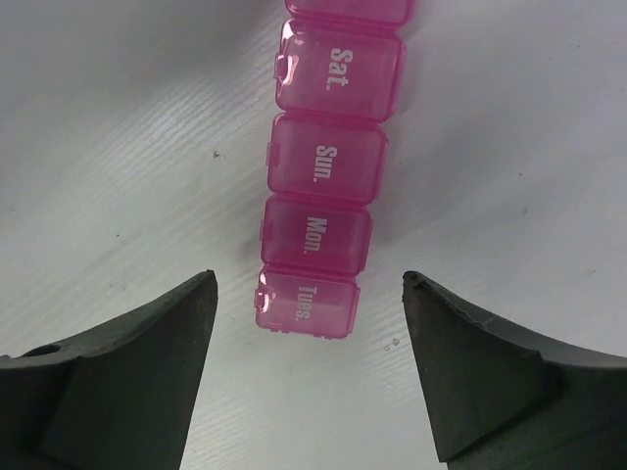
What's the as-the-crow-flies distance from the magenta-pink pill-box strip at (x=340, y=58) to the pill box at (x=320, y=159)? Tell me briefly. About 32 mm.
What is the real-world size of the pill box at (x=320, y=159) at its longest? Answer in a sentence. I'd put the pill box at (x=320, y=159) at 39 mm.
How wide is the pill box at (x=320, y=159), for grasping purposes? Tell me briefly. About 26 mm, judging by the image.
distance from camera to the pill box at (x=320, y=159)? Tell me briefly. Depth: 129 mm.
